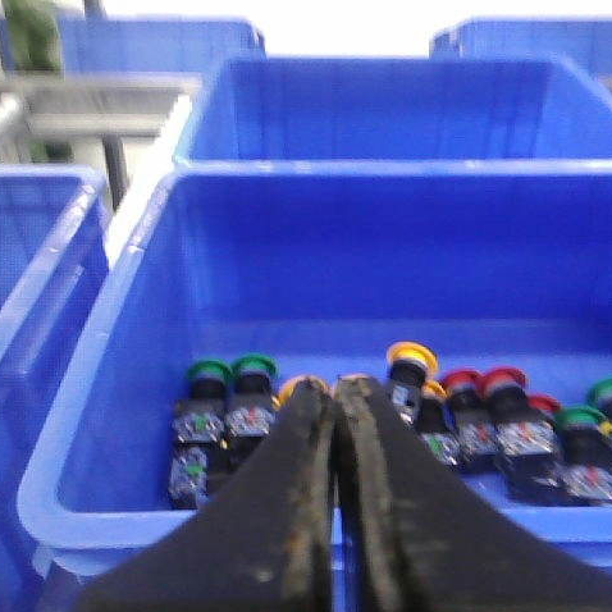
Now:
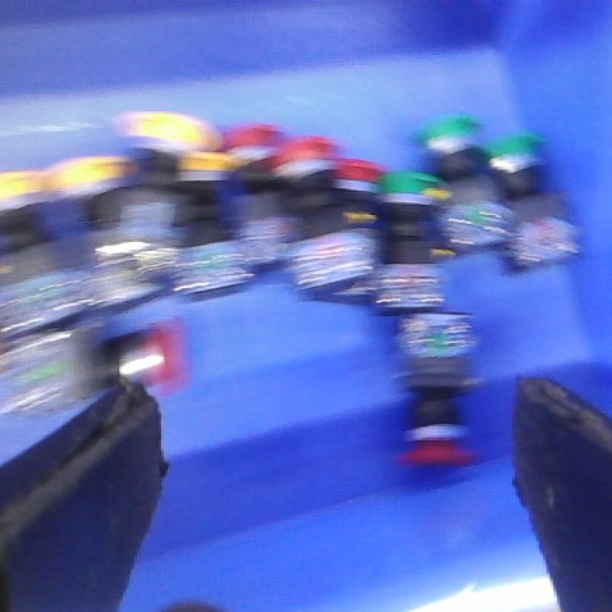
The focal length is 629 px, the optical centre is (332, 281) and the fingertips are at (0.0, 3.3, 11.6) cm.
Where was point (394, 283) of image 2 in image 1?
[579, 477]
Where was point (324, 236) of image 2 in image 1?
[518, 424]
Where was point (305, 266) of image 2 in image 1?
[506, 444]
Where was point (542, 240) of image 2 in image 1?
out of view
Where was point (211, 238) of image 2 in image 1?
[437, 431]
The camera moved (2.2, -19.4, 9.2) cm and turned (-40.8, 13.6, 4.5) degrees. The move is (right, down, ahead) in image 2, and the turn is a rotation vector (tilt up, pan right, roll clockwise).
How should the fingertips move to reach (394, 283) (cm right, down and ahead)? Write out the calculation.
Same point in image 1: (579, 477)
Lens distortion: small
Without the rotation = (579, 477) rotated by (40.8, -13.6, -4.5) degrees = (417, -7)
Parallax in y = -7 - 283 = -290 px
Pixels from centre = -7 - 281 = -288 px
Depth = (focal length * move down - pixels from centre * move ahead) / parallax = (629 * (-19.4) - (-288) * 9.2) / (-290) = (-12202.6 - (-2649.6)) / (-290) = -9553 / (-290) = 32.9 cm
Right of the camera = (x - centre x) * depth / focal length = (394 - 332) * 32.9 / 629 = 3.2 cm
Down from the camera = (y - centre y) * depth / focal length = (283 - 281) * 32.9 / 629 = 0.1 cm
From the fingertips = (right, down, depth) - fingertips = (3.2, 0.1, 32.9) - (0.0, 3.3, 11.6) = (3.2, -3.2, 21.3) cm
Would closing now pinch that exact spot? no
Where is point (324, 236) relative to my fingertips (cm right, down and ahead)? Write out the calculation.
Same point in image 1: (518, 424)
Lens distortion: small
Without the rotation = (518, 424) rotated by (40.8, -13.6, -4.5) degrees = (361, -62)
Parallax in y = -62 - 236 = -298 px
Pixels from centre = -62 - 281 = -343 px
Depth = (focal length * move down - pixels from centre * move ahead) / parallax = (629 * (-19.4) - (-343) * 9.2) / (-298) = (-12202.6 - (-3155.6)) / (-298) = -9047 / (-298) = 30.4 cm
Right of the camera = (x - centre x) * depth / focal length = (324 - 332) * 30.4 / 629 = -0.4 cm
Down from the camera = (y - centre y) * depth / focal length = (236 - 281) * 30.4 / 629 = -2.2 cm
From the fingertips = (right, down, depth) - fingertips = (-0.4, -2.2, 30.4) - (0.0, 3.3, 11.6) = (-0.4, -5.5, 18.8) cm
Would closing now pinch that exact spot? no
